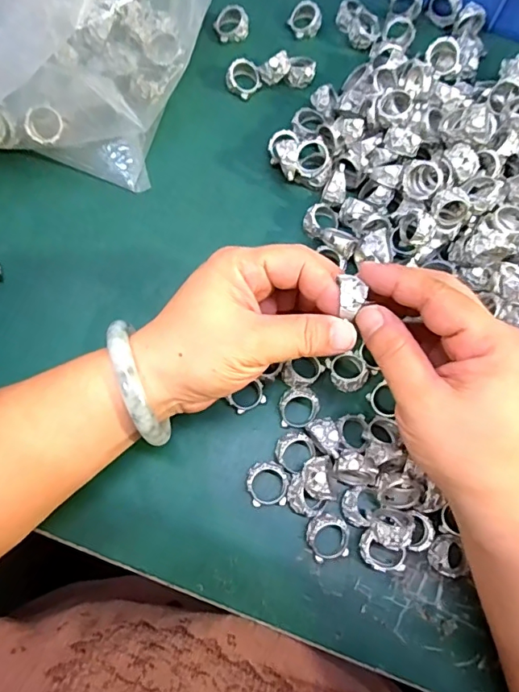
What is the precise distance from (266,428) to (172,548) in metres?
0.09

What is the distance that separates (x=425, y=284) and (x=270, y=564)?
17.7 cm

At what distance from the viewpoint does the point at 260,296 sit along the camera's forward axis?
0.820ft

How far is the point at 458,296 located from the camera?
0.712 ft

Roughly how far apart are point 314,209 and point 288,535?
0.687 feet

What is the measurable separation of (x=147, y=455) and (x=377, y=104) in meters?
0.27

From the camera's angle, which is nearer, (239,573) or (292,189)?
(239,573)

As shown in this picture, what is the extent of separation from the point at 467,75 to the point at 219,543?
37.7cm

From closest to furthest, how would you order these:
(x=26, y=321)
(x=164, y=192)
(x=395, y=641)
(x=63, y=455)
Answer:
1. (x=63, y=455)
2. (x=395, y=641)
3. (x=26, y=321)
4. (x=164, y=192)

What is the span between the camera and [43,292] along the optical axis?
1.049 ft

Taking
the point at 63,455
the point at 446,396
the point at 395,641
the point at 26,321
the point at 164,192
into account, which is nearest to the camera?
the point at 446,396

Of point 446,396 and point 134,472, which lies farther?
point 134,472

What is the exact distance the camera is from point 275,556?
276 millimetres

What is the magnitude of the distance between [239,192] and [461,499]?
246mm

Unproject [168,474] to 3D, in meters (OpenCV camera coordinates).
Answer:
(-0.056, 0.078, 0.291)

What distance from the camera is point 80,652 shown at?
0.18m

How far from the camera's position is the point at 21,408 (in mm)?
228

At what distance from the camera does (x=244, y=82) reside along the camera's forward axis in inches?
14.86

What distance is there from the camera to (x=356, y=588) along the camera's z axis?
273 millimetres

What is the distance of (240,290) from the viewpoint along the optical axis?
235 millimetres

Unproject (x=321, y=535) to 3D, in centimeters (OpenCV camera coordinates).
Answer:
(3.7, 11.1, 28.0)

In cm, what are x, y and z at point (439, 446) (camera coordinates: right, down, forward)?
(7.8, 4.4, 21.0)
